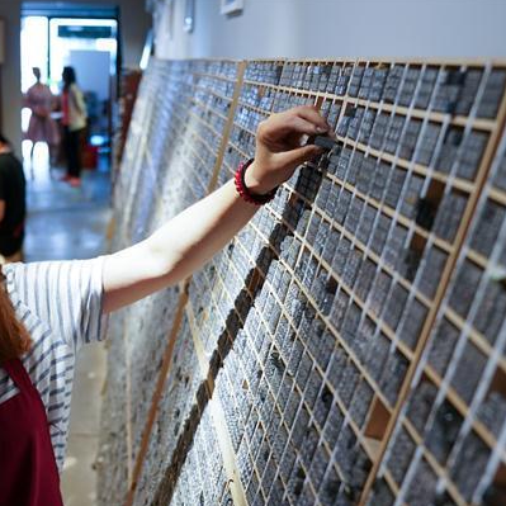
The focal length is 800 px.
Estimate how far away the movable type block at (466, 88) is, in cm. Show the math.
Edges: (474, 67), (463, 115)
Physical size ≈ 4.6 cm
Size in the image = √((474 - 463)² + (115 - 67)²) = 49 px
Depth = focal length · physical size / size in the image = 800 · 4.6 / 49 = 75.1 cm
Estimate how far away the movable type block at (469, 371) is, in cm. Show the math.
Edges: (479, 351), (459, 395)
Physical size ≈ 3.9 cm
Size in the image = √((479 - 459)² + (395 - 351)²) = 48 px
Depth = focal length · physical size / size in the image = 800 · 3.9 / 48 = 65.0 cm
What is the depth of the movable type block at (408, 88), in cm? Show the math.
Edges: (414, 64), (403, 105)
Physical size ≈ 4.7 cm
Size in the image = √((414 - 403)² + (105 - 64)²) = 42 px
Depth = focal length · physical size / size in the image = 800 · 4.7 / 42 = 89.5 cm
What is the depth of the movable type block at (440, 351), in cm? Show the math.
Edges: (451, 323), (433, 370)
Physical size ≈ 4.4 cm
Size in the image = √((451 - 433)² + (370 - 323)²) = 50 px
Depth = focal length · physical size / size in the image = 800 · 4.4 / 50 = 70.4 cm
